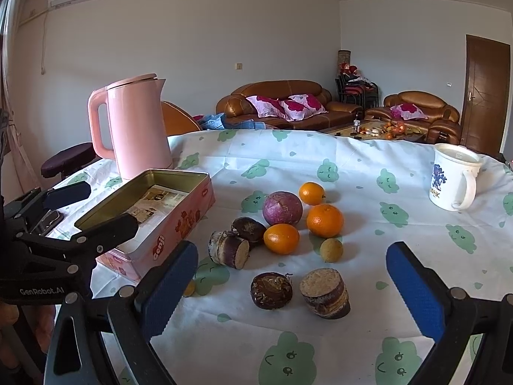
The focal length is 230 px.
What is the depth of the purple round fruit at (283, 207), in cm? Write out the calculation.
True span ≈ 5.2 cm
Edges: (262, 209), (302, 207)
Span in pixels = √((302 - 262)² + (209 - 207)²) = 40 px
Distance from the camera = focal length × true span / span in pixels = 230 × 5.2 / 40 = 29.9 cm
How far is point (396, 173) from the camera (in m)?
0.425
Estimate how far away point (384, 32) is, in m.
3.475
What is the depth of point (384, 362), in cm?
12.9
